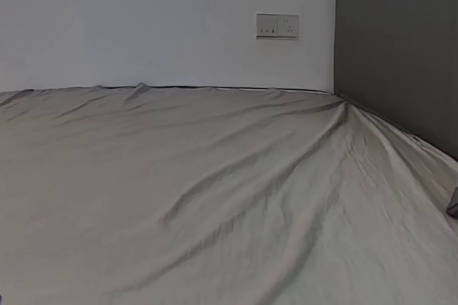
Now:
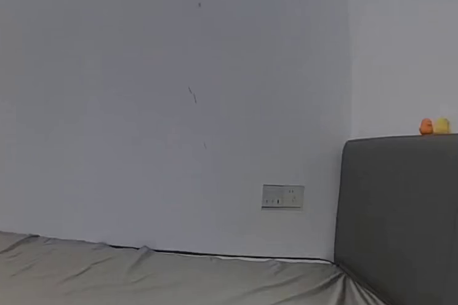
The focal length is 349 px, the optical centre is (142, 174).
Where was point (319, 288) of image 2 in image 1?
[320, 108]
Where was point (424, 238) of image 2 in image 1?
[423, 47]
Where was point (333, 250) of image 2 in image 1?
[333, 81]
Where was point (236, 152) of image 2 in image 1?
out of view
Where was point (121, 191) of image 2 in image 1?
[111, 31]
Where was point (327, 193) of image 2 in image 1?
[322, 24]
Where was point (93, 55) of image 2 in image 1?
out of view
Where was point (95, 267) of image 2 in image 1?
[91, 103]
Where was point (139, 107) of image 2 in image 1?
out of view
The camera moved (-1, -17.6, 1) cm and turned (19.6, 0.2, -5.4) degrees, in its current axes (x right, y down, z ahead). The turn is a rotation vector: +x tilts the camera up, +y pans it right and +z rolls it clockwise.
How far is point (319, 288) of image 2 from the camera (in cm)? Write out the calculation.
Same point in image 1: (320, 108)
Lens distortion: too large to triangulate
Depth by eye ~ 100.1 cm
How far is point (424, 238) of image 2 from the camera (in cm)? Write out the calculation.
Same point in image 1: (423, 47)
Lens distortion: too large to triangulate
Depth by eye ~ 69.0 cm
